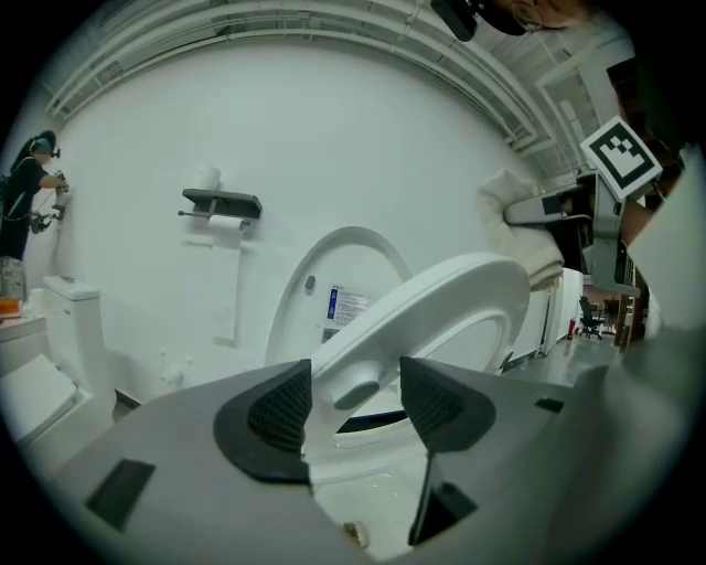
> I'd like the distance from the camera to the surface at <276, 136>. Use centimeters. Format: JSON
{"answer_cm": 52.2}
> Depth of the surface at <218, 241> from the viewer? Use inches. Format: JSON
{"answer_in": 17.5}
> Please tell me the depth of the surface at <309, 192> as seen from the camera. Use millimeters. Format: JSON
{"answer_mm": 569}
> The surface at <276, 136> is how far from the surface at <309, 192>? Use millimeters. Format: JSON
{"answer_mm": 316}
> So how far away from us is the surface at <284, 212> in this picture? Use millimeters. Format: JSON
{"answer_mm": 548}
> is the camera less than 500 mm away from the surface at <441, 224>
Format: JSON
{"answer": false}
